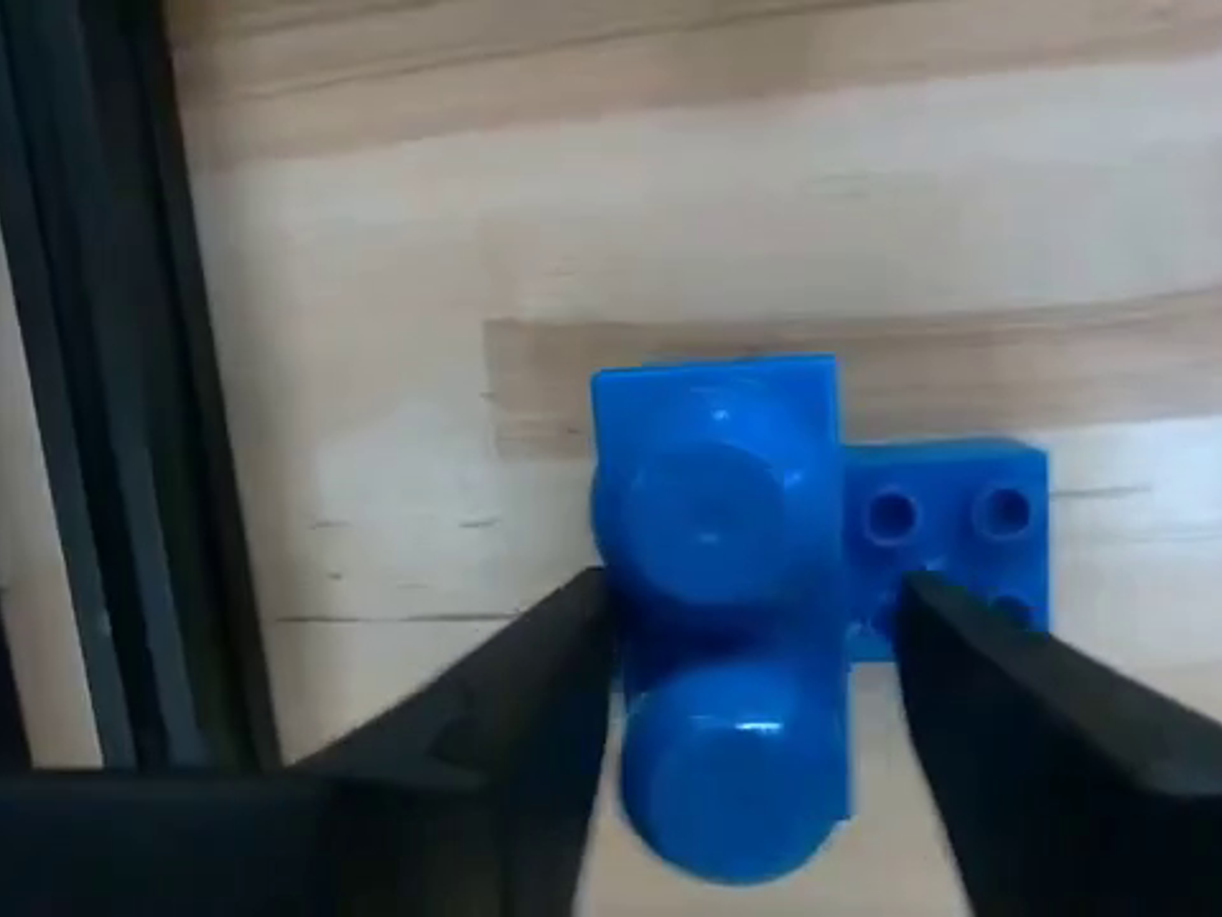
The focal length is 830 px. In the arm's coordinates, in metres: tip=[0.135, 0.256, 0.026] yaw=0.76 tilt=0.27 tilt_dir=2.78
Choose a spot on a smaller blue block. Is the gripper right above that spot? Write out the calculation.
Smaller blue block: pixel (950, 523)
Where the gripper would land: (763, 610)
Offset right in the image ~ 0.027 m
Offset up in the image ~ 0.009 m
Image right, in the arm's axes = (cos(yaw), sin(yaw)) = (cos(0.76), sin(0.76)) = (0.725, 0.689)
Image up, in the arm's axes = (-sin(yaw), cos(yaw)) = (-0.689, 0.725)
Move = offset right * image right + offset up * image up = 0.027 * (0.725, 0.689) + 0.009 * (-0.689, 0.725) = (0.013, 0.025) m
Goal = tip + move = (0.135, 0.256) + (0.013, 0.025) = (0.148, 0.281) m
Length of the move = sqrt(0.013**2 + 0.025**2) = 0.028 m
Lined up (within 0.02 m)? 0.028 >= 0.02, so no
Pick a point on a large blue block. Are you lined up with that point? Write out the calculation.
Large blue block: pixel (721, 599)
Where the gripper would land: (763, 610)
Offset right in the image ~ -0.004 m
Offset up in the image ~ 0.006 m
Image right, in the arm's axes = (cos(yaw), sin(yaw)) = (cos(0.76), sin(0.76)) = (0.725, 0.689)
Image up, in the arm's axes = (-sin(yaw), cos(yaw)) = (-0.689, 0.725)
Move = offset right * image right + offset up * image up = -0.004 * (0.725, 0.689) + 0.006 * (-0.689, 0.725) = (-0.007, 0.002) m
Goal = tip + move = (0.135, 0.256) + (-0.007, 0.002) = (0.128, 0.258) m
Length of the move = sqrt((-0.007)**2 + 0.002**2) = 0.007 m
Lined up (within 0.02 m)? 0.007 < 0.02, so yes
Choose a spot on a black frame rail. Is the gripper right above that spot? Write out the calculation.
Black frame rail: pixel (98, 383)
Where the gripper would land: (763, 610)
Offset right in the image ~ -0.108 m
Offset up in the image ~ 0.031 m
Image right, in the arm's axes = (cos(yaw), sin(yaw)) = (cos(0.76), sin(0.76)) = (0.725, 0.689)
Image up, in the arm's axes = (-sin(yaw), cos(yaw)) = (-0.689, 0.725)
Move = offset right * image right + offset up * image up = -0.108 * (0.725, 0.689) + 0.031 * (-0.689, 0.725) = (-0.100, -0.052) m
Goal = tip + move = (0.135, 0.256) + (-0.100, -0.052) = (0.035, 0.204) m
Length of the move = sqrt((-0.100)**2 + (-0.052)**2) = 0.113 m
Lined up (within 0.02 m)? 0.113 >= 0.02, so no
